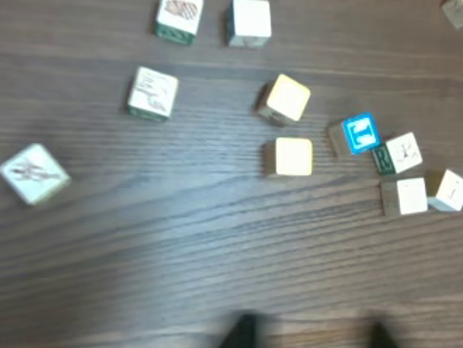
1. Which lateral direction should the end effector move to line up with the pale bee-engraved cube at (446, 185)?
right
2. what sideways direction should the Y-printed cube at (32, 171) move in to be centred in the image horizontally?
right
